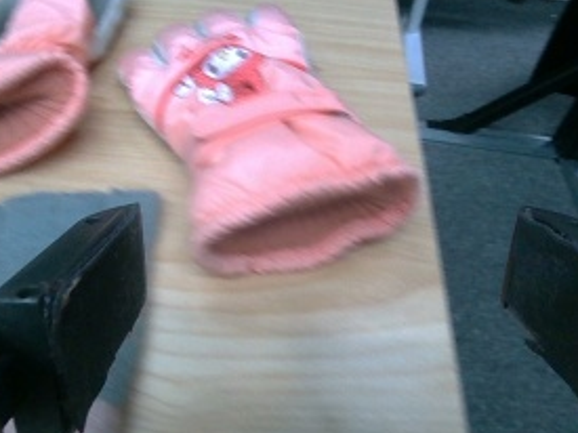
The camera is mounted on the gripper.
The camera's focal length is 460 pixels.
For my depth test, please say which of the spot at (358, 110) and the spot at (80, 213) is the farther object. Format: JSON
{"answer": "spot at (358, 110)"}

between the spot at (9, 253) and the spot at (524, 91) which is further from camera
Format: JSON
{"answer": "spot at (524, 91)"}

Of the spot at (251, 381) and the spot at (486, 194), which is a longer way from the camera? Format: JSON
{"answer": "spot at (486, 194)"}

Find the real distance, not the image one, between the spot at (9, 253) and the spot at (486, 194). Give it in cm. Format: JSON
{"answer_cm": 112.4}

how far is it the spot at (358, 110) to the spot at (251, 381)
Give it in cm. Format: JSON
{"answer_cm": 18.3}

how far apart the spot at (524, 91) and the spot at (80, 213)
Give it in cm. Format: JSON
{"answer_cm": 121.2}

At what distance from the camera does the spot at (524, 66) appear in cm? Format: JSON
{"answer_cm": 156.7}

